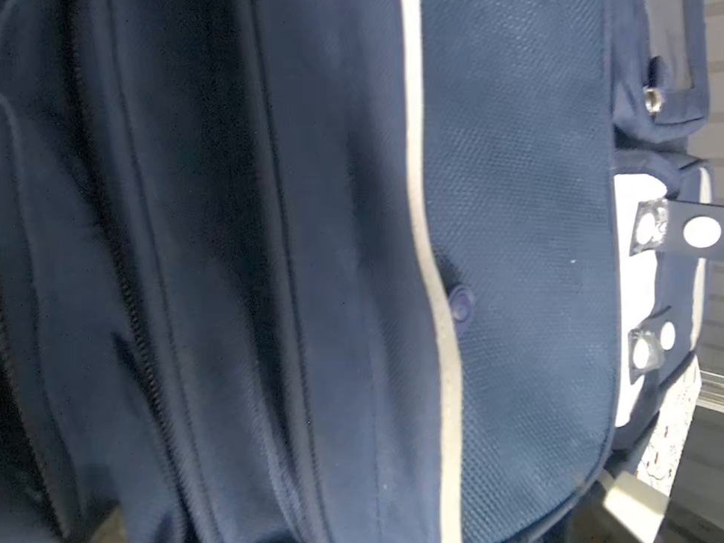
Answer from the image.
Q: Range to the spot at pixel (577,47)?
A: 177 mm.
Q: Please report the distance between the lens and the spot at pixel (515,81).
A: 159 mm.
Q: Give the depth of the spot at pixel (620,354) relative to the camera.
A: 212 mm.
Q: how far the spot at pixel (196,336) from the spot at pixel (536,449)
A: 127 mm.
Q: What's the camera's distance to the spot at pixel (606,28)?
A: 185 mm.
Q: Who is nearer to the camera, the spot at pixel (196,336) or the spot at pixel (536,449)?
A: The spot at pixel (196,336).
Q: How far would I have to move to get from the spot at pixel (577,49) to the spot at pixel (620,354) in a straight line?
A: 114 mm.
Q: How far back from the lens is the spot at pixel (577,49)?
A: 178 mm.
